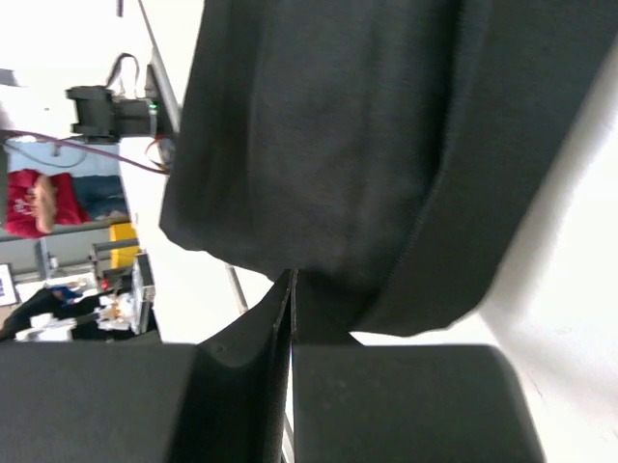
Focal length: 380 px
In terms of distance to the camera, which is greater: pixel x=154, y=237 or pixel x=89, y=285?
pixel x=89, y=285

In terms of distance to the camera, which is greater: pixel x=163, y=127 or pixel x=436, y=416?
pixel x=163, y=127

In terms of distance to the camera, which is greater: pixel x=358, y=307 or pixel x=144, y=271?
pixel x=144, y=271

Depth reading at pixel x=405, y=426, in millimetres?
about 29 millimeters

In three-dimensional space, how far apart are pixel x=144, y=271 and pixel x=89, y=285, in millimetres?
about 1935 millimeters

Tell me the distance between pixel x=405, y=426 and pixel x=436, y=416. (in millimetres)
about 3 millimeters

